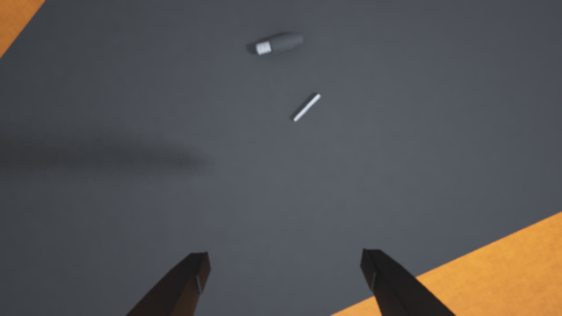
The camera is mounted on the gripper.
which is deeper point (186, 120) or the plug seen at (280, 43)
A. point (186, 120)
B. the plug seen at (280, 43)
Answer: A
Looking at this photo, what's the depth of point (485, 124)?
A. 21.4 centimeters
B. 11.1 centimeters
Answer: A
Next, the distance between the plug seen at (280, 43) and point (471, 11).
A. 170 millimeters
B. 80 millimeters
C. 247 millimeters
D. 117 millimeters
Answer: A
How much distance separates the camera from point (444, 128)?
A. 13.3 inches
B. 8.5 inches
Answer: B
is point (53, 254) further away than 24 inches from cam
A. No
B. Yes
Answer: A
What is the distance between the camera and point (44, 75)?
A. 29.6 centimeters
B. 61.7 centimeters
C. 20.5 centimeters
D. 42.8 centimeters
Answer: C
